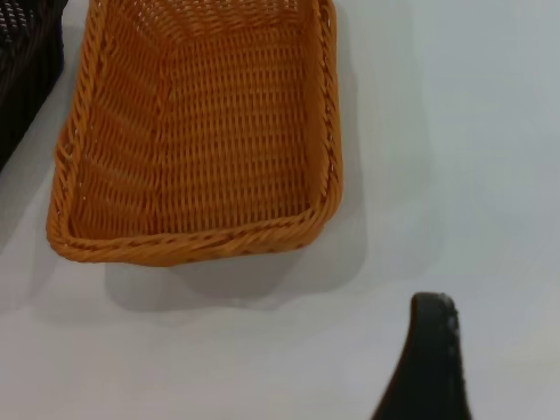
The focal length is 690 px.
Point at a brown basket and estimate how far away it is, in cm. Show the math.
Pixel: (199, 145)
Endpoints: (76, 91), (337, 96)
Span in the image = sqrt((337 - 76)**2 + (96 - 91)**2) = 261 px
Real span ~ 20.9 cm
Distance from the camera = focal length * real span / span in the image = 690 * 20.9 / 261 = 55.3 cm
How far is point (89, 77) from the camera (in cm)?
55.4
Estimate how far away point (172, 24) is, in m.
0.667
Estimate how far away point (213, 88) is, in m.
0.627
